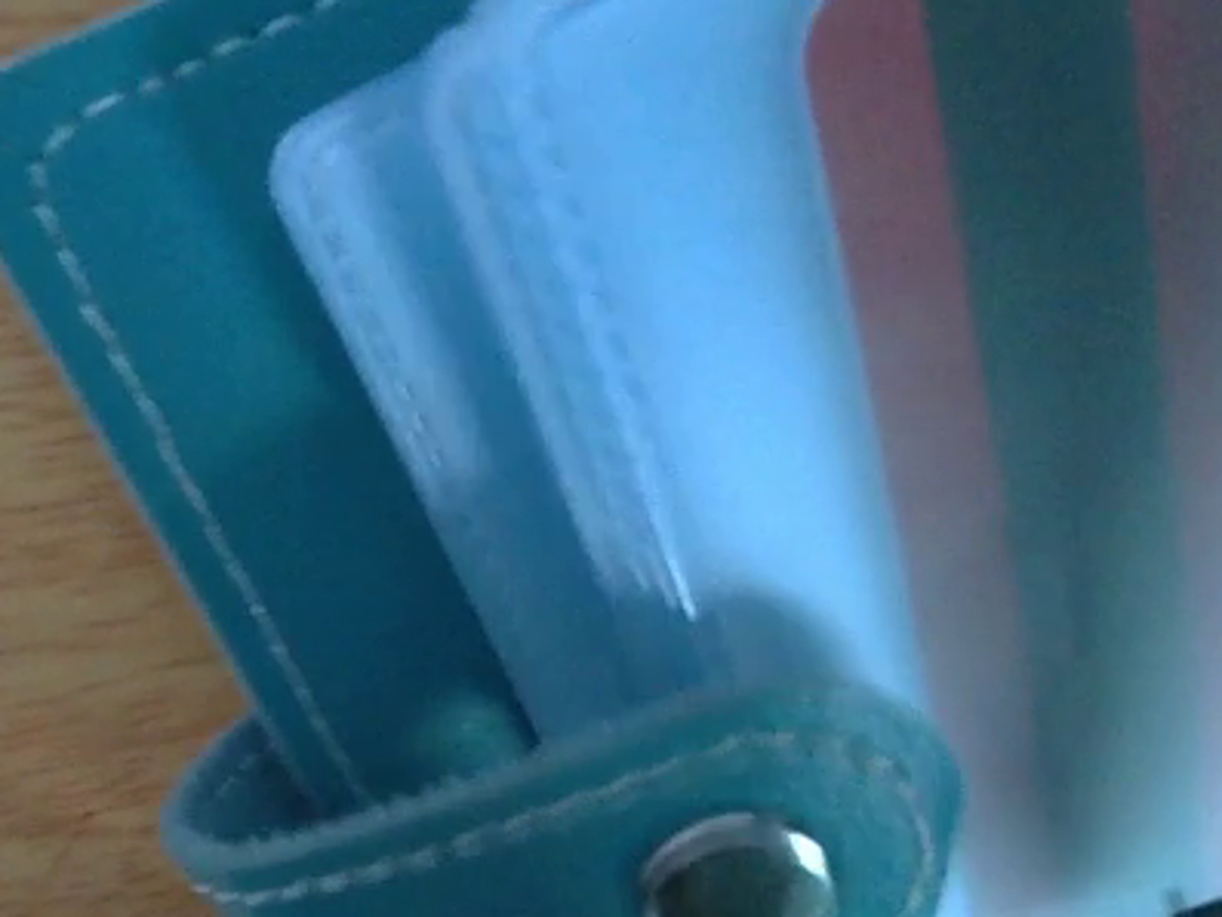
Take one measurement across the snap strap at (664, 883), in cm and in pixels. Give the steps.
Physical size ≈ 3.9 cm
Endpoints: (222, 912), (943, 865)
Size in pixels = sqrt((943 - 222)^2 + (912 - 865)^2) = 723 px
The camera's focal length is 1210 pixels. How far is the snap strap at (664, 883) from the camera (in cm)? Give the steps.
Distance from the camera = focal length * physical size / size in pixels = 1210 * 3.9 / 723 = 6.5 cm
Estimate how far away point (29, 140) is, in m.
0.063
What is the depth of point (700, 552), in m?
0.059
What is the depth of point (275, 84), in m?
0.062
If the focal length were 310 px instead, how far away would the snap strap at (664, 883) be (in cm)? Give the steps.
Distance from the camera = focal length * physical size / size in pixels = 310 * 3.9 / 723 = 1.7 cm
